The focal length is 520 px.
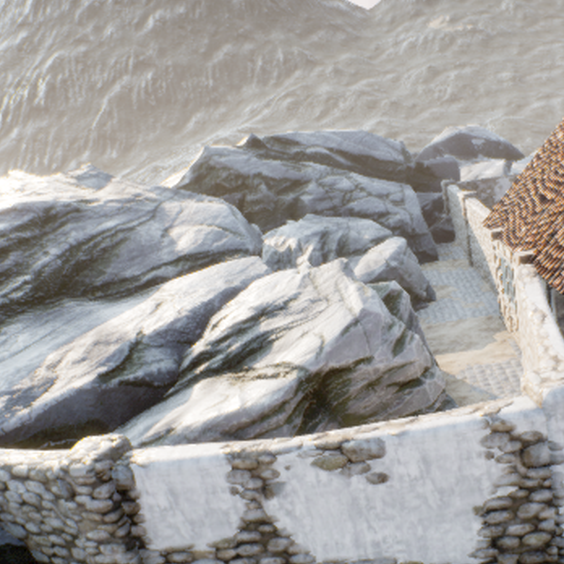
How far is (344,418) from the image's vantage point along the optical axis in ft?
33.7

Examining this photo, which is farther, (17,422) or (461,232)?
(461,232)

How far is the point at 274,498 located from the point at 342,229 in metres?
15.9

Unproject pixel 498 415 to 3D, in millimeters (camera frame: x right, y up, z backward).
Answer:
(2581, -1593, -5826)

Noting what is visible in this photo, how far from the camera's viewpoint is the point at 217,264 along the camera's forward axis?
16700 millimetres

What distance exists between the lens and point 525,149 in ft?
168

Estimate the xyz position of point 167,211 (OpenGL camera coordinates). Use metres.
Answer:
(-4.17, 2.67, -20.66)

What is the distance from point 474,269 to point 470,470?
55.7 feet

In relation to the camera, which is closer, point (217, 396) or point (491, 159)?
point (217, 396)

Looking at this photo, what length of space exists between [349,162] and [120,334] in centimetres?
1916

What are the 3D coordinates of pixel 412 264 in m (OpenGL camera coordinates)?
(4.97, 0.64, -19.03)

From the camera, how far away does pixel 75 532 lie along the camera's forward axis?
7.53 m

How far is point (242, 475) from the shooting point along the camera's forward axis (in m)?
6.61

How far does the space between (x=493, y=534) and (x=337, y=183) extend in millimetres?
21754

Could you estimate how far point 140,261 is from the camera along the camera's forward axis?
690 inches

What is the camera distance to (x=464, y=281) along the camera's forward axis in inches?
805

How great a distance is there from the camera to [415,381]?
10.6 m

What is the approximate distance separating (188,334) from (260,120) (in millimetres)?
70670

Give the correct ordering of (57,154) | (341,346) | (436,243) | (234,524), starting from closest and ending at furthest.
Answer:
(234,524) → (341,346) → (436,243) → (57,154)

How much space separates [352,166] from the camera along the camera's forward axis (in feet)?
93.7

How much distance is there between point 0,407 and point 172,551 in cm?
565

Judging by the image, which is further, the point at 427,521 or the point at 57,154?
the point at 57,154

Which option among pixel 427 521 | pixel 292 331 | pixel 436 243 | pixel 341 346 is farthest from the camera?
pixel 436 243
